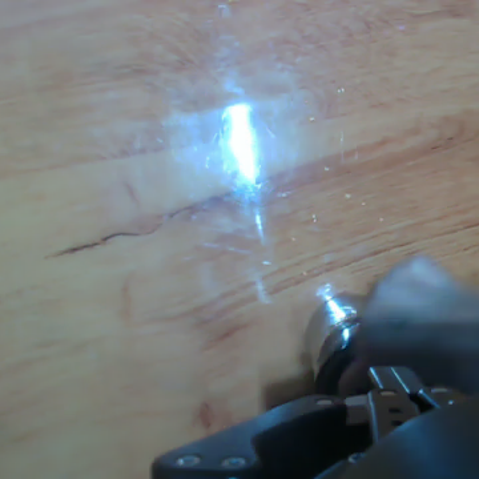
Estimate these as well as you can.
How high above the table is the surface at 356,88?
It's 0.0 centimetres up.
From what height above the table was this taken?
It's 42.7 centimetres up.
